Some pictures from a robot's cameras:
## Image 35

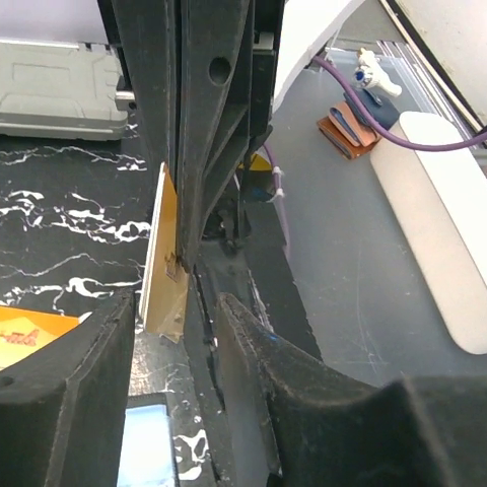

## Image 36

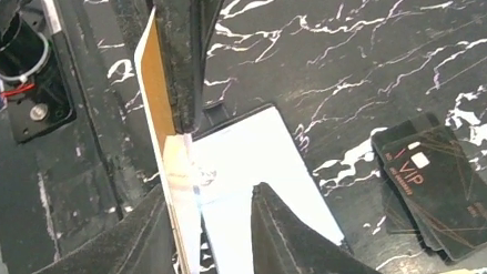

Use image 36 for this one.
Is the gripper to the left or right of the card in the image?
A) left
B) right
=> A) left
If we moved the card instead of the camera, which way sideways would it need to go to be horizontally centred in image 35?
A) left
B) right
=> B) right
